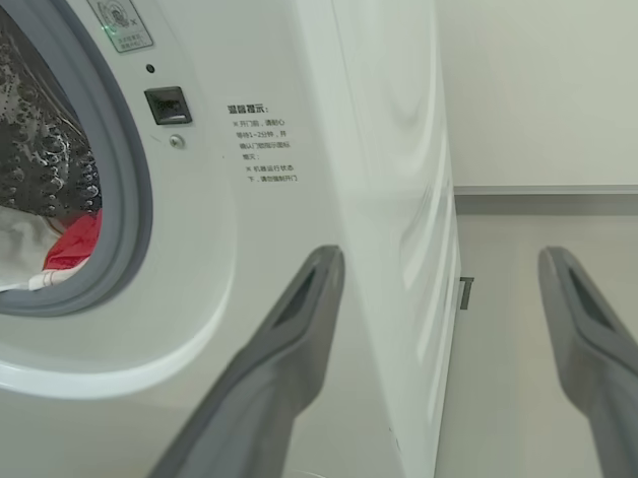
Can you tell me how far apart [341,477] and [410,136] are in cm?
33.4

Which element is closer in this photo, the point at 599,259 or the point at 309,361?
the point at 309,361

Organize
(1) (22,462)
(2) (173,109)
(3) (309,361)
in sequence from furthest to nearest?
1. (1) (22,462)
2. (2) (173,109)
3. (3) (309,361)

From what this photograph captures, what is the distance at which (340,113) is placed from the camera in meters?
0.296

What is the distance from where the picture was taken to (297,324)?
0.090 metres

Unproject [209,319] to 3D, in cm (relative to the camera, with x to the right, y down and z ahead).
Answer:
(-8.2, 6.0, 39.5)

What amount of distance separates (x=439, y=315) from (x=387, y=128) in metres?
0.305

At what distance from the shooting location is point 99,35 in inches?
11.97

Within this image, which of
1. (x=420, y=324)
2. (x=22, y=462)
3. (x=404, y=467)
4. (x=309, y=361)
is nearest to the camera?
(x=309, y=361)

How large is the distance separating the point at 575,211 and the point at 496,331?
1.323 ft

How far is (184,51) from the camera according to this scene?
0.271 m

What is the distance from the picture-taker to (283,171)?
29.3 cm

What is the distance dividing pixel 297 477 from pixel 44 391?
243 millimetres

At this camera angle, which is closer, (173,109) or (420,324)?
(173,109)

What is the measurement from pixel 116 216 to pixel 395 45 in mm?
258

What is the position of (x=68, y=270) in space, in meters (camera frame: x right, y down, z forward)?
(-0.200, 0.026, 0.444)

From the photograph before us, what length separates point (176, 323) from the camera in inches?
16.72

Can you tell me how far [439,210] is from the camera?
63.5 cm

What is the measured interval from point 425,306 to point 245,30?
0.364 metres

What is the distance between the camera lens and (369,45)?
0.350 m

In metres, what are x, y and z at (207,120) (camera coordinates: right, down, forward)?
(-0.064, -0.069, 0.309)

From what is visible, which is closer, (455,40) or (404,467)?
(404,467)

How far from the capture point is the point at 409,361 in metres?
0.454
